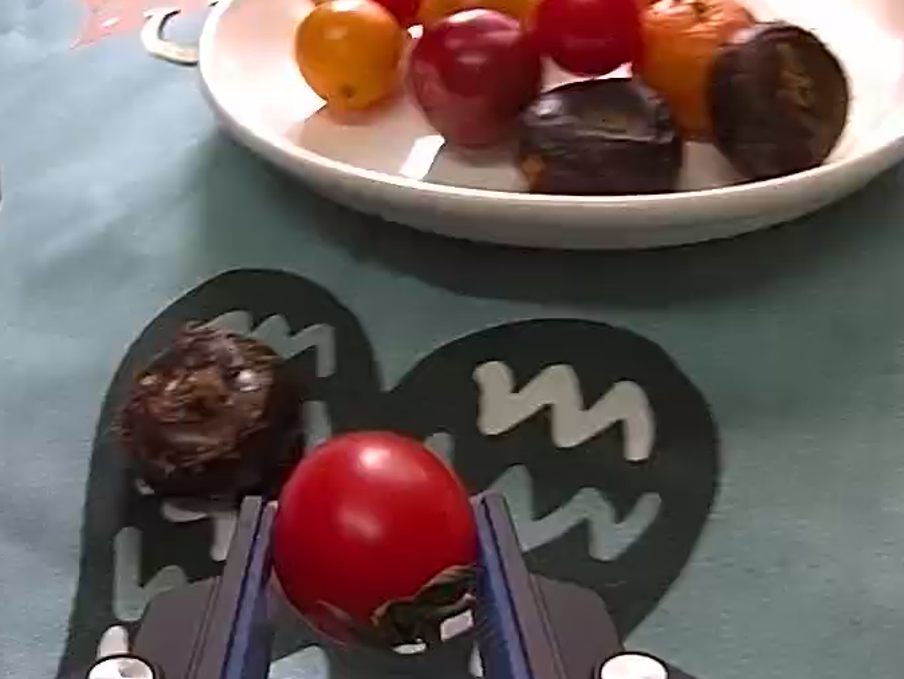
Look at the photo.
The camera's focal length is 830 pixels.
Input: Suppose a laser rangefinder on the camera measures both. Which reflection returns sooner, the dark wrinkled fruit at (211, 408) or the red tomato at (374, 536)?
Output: The red tomato.
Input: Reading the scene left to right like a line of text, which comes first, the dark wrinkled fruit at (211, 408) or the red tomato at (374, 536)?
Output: The dark wrinkled fruit.
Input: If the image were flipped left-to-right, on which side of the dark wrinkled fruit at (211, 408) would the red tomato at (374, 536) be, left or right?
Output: Left.
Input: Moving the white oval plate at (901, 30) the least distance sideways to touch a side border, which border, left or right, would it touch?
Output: Right.
